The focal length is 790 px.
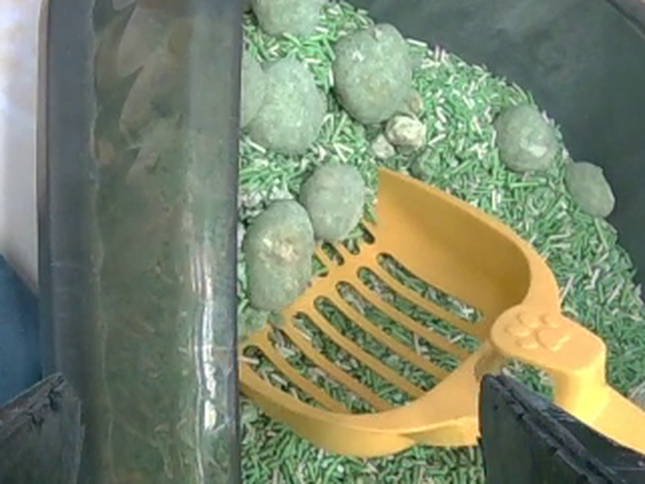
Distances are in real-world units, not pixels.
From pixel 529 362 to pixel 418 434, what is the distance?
0.034 metres

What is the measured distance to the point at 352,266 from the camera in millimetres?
270

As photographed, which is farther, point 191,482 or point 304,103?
point 304,103

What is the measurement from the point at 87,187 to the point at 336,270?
106 millimetres

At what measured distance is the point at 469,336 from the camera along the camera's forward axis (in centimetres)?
26.4

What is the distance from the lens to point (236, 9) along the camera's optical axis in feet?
0.549

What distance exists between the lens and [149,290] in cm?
16.0

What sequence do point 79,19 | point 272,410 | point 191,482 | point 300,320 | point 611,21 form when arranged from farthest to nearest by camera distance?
point 611,21 → point 300,320 → point 272,410 → point 79,19 → point 191,482

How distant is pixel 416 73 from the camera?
0.312 meters

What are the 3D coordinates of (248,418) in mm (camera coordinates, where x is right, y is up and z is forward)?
(-22, -51, 224)

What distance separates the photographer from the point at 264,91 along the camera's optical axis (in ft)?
0.820

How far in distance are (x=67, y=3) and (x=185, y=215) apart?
0.078 meters

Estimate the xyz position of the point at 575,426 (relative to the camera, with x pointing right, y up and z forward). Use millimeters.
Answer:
(37, -27, 116)

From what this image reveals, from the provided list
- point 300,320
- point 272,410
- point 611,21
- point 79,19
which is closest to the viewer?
point 79,19

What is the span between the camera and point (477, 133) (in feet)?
1.039

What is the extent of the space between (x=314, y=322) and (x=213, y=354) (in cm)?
10.3

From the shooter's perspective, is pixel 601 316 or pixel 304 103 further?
pixel 601 316

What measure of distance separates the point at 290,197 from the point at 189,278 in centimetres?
10.6

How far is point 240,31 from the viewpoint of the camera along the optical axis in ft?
0.546

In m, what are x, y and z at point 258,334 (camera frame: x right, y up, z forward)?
(-0.020, -0.029, 0.246)

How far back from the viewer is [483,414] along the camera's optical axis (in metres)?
0.144

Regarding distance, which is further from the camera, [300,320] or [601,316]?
[601,316]

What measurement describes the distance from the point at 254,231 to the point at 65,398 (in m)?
0.111
